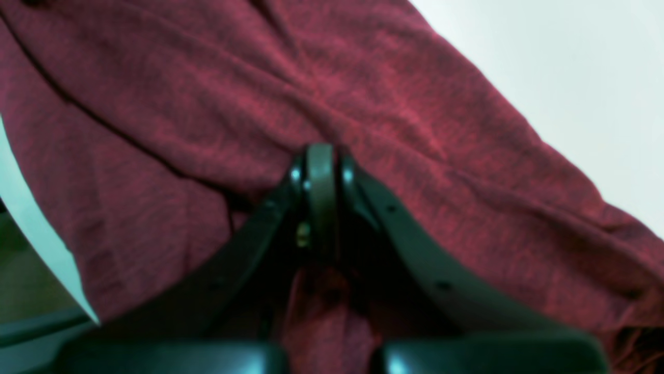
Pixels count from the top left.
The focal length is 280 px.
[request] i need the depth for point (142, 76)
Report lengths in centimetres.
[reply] 13.0
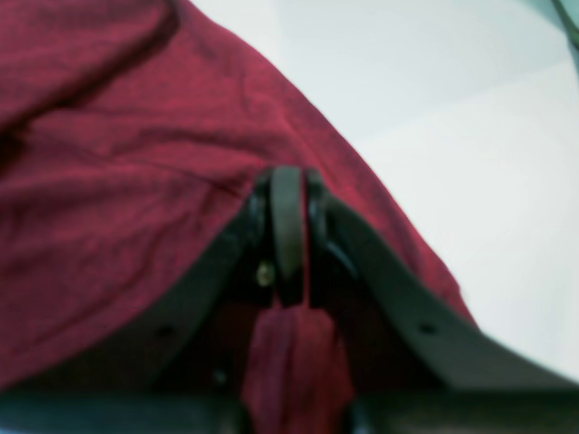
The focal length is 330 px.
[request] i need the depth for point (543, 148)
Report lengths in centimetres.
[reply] 16.4
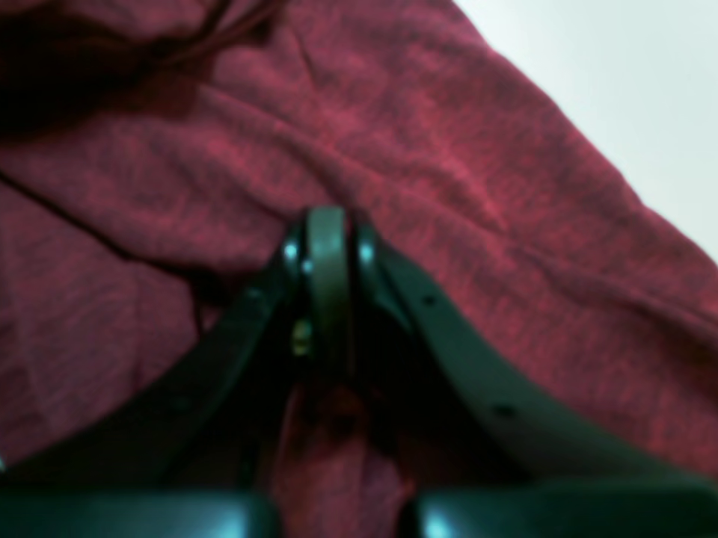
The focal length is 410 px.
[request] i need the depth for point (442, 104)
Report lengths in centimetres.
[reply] 13.2
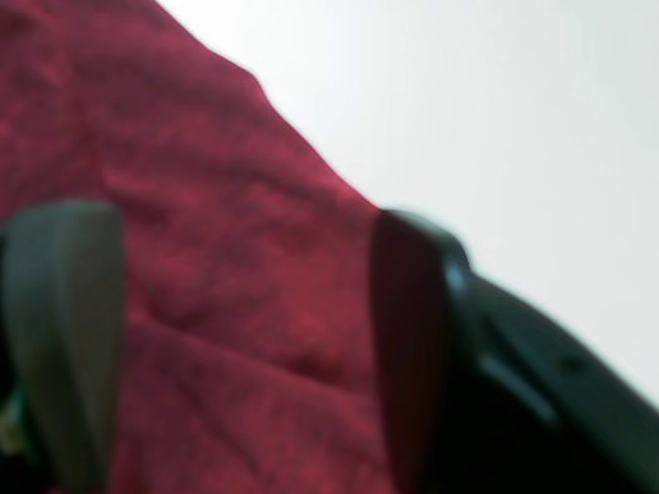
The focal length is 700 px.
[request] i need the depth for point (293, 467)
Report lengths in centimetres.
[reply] 15.9
